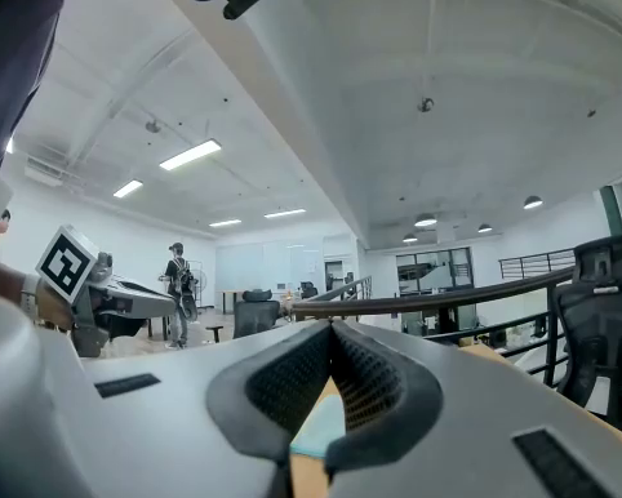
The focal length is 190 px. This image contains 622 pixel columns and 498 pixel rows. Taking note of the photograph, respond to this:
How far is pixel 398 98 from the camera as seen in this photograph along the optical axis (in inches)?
82.98

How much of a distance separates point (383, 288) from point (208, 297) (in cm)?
593.8

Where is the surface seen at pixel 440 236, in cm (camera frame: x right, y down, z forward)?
(432.5, -32.7, 565.8)

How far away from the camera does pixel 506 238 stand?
15.604ft

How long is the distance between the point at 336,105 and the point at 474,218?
19.932ft

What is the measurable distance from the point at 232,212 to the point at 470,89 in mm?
6899

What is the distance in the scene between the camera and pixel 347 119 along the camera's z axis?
257.9 cm

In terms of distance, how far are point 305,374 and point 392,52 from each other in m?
2.842

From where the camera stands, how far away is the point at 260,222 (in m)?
6.394

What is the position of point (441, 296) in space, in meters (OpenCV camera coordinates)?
(0.674, 0.264, 0.881)

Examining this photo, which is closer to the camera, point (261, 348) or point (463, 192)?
point (261, 348)

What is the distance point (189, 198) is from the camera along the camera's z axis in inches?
214.85

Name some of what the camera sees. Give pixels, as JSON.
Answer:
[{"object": "pouch", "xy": [319, 428]}]

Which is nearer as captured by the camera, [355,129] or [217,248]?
[355,129]

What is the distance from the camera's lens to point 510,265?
4.541 m

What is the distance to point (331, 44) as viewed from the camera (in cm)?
146.0

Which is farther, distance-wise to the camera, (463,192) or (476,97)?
(463,192)

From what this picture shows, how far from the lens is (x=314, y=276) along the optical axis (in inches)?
213.85
